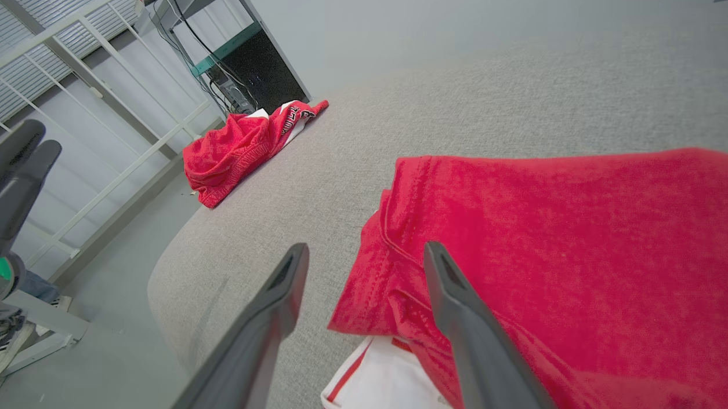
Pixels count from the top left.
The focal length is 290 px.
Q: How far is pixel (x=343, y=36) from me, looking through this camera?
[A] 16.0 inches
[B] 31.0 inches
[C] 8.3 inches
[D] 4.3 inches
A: B
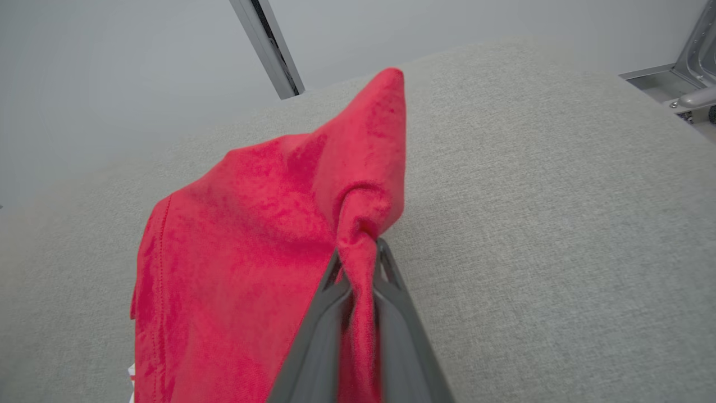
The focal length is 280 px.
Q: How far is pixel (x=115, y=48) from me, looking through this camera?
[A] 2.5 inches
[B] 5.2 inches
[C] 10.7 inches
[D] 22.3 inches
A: D
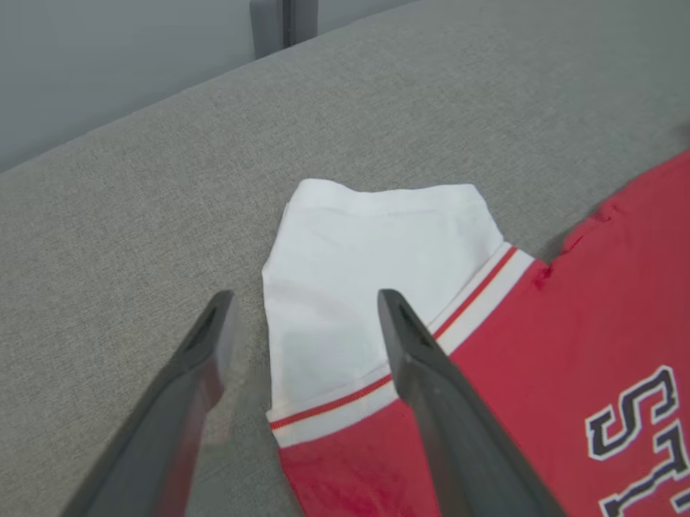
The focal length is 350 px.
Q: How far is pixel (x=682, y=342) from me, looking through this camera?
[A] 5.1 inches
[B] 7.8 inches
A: B
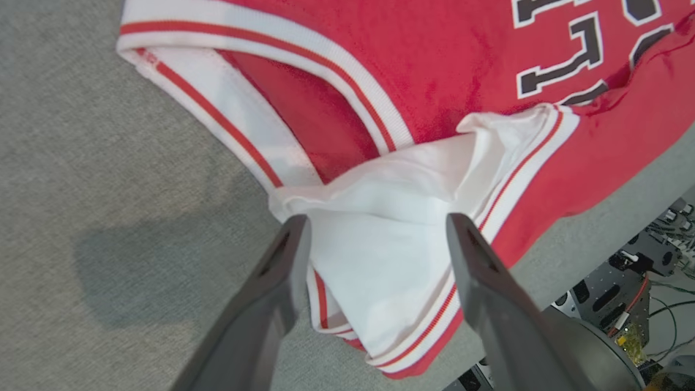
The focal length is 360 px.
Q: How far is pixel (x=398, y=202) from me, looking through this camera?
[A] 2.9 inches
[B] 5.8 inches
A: B
